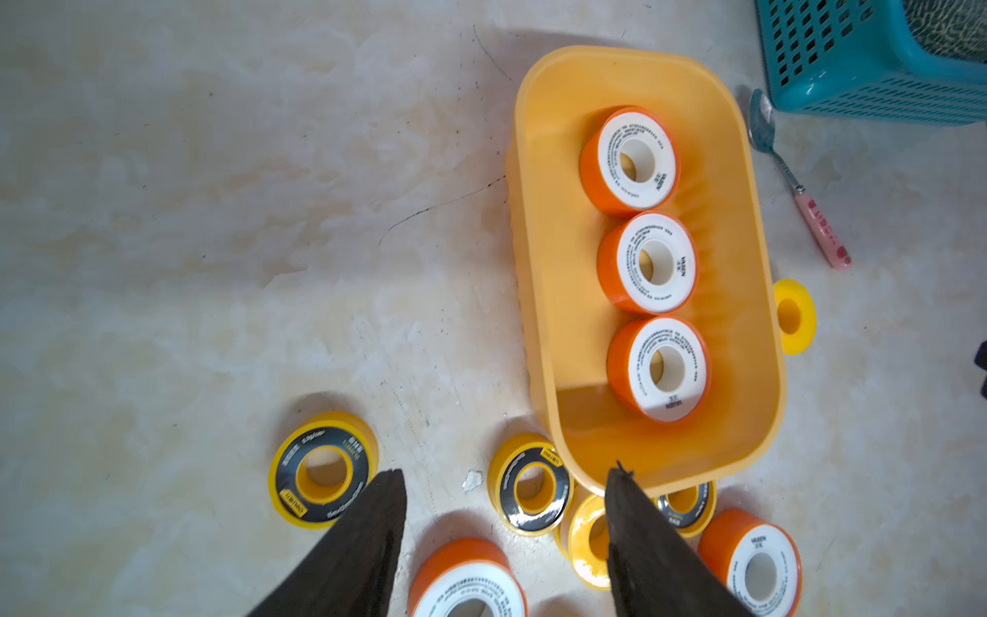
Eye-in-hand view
- Horizontal position check: is the black-faced yellow spool near (x=529, y=481) right or left of the pink handle in the image?
A. right
B. left
- B
- Hey, is the matching spool near (x=310, y=500) at most 200 millimetres away from the gripper's fingertips if you measure in a straight line?
A. No
B. Yes
- B
- Assuming the black-faced yellow spool near (x=529, y=481) stays put, should the pink handle be carried down or up in the picture to reach it?
A. up
B. down
- B
- If the pink handle were pushed to the matching spool near (x=310, y=500), would it move closer to the viewer or farther from the viewer?
A. closer
B. farther
- A
